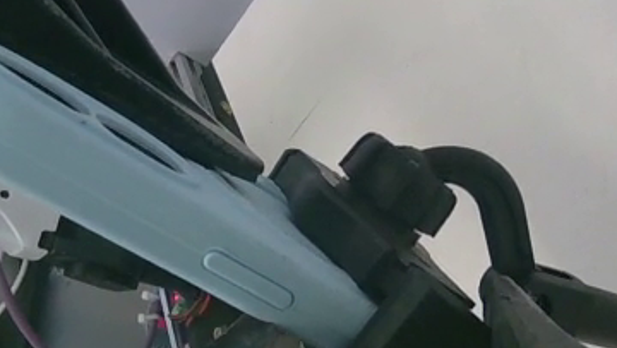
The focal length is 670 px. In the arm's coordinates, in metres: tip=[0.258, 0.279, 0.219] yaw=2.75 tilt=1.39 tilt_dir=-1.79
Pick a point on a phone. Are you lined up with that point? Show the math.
Phone: pixel (108, 180)
Where the gripper would land, going straight down: (393, 292)
Offset right in the image ≈ 0.008 m (measured parallel to the ground, though from here the point appears left of the landing spot)
Offset up in the image ≈ -0.002 m
Image right, in the arm's axes = (cos(yaw), sin(yaw)) = (cos(2.75), sin(2.75)) = (-0.924, 0.382)
Image up, in the arm's axes = (-sin(yaw), cos(yaw)) = (-0.382, -0.924)
Move = offset right × image right + offset up × image up = 0.008 × (-0.924, 0.382) + (-0.002) × (-0.382, -0.924) = (-0.007, 0.005) m
Target = tip + move = (0.258, 0.279) + (-0.007, 0.005) = (0.251, 0.284) m
Length of the move = √((-0.007)² + 0.005²) = 0.009 m
Lined up (within 0.02 m)? 0.009 < 0.02, so yes
